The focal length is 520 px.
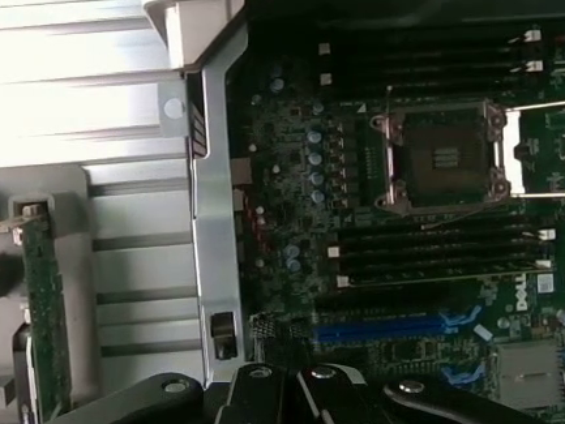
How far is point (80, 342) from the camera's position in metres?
0.367

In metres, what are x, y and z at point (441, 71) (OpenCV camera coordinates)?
(0.110, -0.098, 0.358)

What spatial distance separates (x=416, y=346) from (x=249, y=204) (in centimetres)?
15.6

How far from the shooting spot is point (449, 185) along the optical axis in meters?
0.364

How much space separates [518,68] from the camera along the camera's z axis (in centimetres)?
36.0

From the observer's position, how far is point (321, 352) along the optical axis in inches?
14.46

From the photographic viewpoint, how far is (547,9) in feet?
1.122

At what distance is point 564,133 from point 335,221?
6.84 inches

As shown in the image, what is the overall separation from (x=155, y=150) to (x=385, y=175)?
0.538 feet

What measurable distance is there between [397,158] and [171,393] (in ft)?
0.947

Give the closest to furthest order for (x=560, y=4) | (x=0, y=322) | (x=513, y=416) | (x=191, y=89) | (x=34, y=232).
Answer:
1. (x=513, y=416)
2. (x=191, y=89)
3. (x=34, y=232)
4. (x=560, y=4)
5. (x=0, y=322)

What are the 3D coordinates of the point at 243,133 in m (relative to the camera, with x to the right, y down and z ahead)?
(-0.027, -0.054, 0.353)

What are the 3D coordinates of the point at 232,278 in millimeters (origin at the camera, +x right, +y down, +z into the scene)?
(-20, 27, 209)

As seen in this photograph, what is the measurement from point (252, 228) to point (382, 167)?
10.0 centimetres

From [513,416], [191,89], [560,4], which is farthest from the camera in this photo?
[560,4]

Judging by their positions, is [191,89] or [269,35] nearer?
[191,89]

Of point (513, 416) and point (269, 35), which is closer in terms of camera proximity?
point (513, 416)

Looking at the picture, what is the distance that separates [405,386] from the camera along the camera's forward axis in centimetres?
10.6

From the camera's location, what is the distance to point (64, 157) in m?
0.363

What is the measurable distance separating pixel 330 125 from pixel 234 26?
0.509 feet

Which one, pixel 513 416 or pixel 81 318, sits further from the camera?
pixel 81 318

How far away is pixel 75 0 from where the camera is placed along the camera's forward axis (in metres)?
0.354

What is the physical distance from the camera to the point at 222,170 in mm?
220
